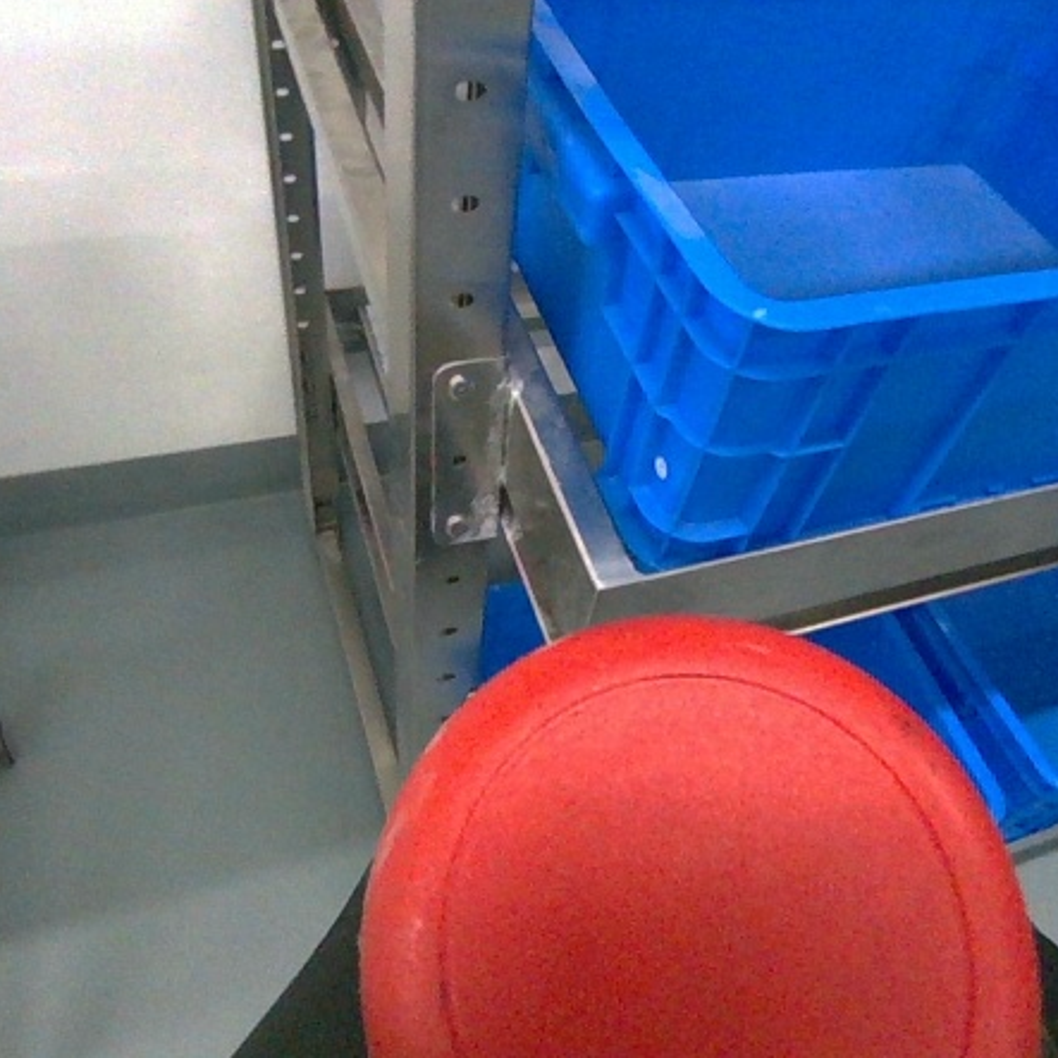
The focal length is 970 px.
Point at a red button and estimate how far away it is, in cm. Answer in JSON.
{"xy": [696, 858], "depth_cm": 6.5}
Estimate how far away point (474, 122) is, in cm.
40.5
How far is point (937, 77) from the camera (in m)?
0.697
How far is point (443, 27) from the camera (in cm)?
37.5
